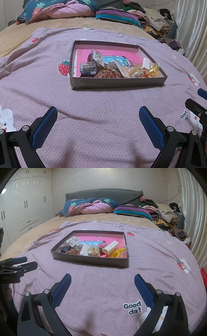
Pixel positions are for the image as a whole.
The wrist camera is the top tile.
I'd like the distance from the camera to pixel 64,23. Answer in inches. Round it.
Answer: ~30 in
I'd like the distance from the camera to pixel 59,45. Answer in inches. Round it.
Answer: ~14 in
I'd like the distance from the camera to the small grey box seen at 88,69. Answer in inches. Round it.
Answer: ~10 in
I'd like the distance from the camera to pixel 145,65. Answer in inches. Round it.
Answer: ~12 in
